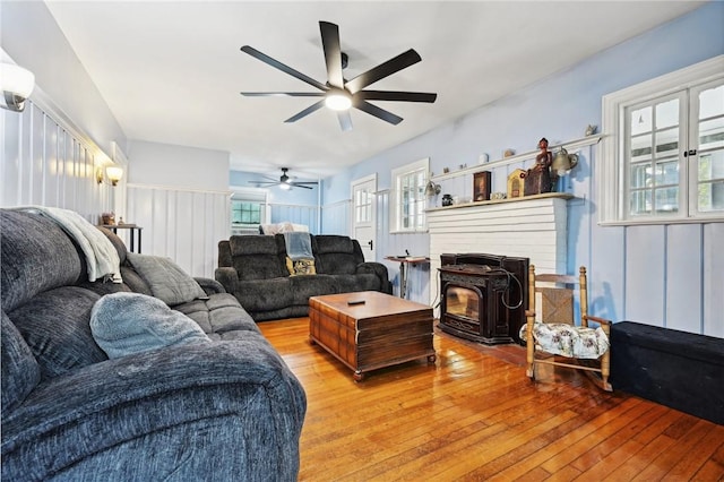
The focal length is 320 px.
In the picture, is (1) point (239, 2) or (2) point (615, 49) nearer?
(1) point (239, 2)

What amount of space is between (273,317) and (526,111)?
362cm

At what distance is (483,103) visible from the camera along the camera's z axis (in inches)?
142

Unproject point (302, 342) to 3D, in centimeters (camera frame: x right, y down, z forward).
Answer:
(-57, 97, 307)

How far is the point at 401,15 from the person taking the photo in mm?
2205

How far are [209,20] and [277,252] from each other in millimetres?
2890

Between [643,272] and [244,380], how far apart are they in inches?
112

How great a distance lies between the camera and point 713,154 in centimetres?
213

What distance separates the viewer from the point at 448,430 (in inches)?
65.7

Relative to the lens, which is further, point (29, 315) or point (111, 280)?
point (111, 280)

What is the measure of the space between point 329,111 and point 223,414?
144 inches

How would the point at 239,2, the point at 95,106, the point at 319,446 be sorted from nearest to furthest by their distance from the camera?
the point at 319,446
the point at 239,2
the point at 95,106

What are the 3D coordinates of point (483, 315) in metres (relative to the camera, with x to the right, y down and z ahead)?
(1.16, 0.70, 3.05)

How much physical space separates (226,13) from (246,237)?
8.98 ft

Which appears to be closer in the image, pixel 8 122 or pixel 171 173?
pixel 8 122

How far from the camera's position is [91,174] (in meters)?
3.10

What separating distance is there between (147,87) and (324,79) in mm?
1857

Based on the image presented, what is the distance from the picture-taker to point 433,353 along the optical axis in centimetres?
254

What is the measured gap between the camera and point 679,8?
2.13m

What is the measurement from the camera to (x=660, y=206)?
7.76ft

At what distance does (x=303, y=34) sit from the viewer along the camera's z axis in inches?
95.5

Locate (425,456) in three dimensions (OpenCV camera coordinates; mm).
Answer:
(293, 987, 1469)

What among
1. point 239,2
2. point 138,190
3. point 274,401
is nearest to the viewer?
point 274,401
